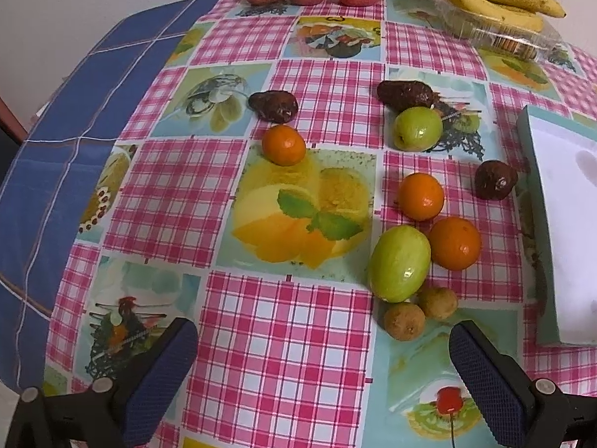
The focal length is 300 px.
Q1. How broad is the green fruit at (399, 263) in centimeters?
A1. 4 cm

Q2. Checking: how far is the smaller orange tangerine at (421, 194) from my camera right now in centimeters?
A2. 20 cm

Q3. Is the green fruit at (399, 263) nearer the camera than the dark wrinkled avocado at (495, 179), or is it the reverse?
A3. the green fruit

